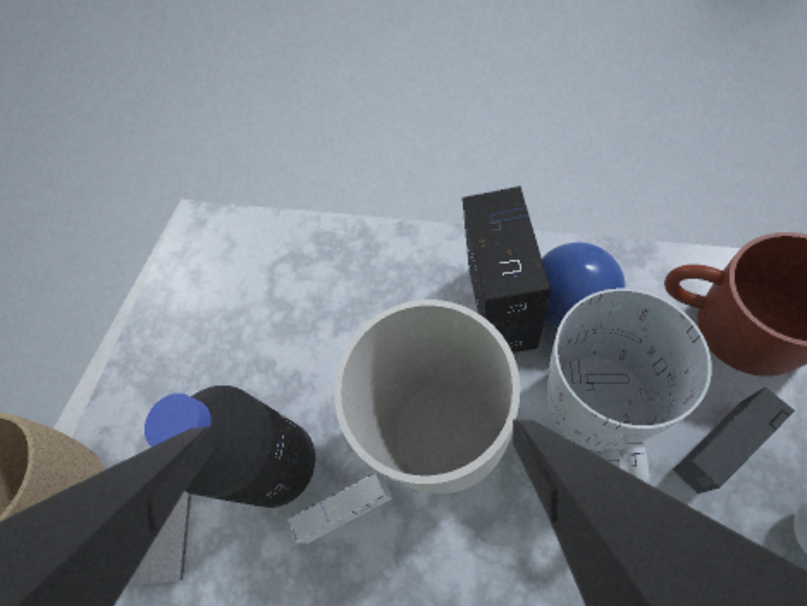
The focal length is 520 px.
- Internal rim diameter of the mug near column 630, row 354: 0.077 metres
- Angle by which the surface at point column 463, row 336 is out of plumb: 2°
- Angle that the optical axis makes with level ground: 64°
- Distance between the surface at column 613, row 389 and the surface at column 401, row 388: 0.154 metres
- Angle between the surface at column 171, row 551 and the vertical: 90°
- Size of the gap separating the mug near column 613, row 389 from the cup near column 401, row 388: 0.025 metres
